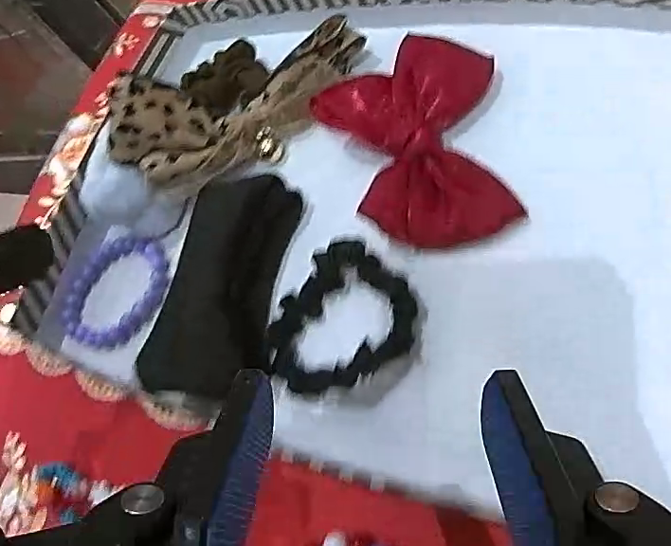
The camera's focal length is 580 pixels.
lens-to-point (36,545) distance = 6.9 cm
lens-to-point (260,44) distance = 33.9 cm
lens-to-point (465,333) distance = 21.8 cm
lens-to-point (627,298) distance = 19.6 cm
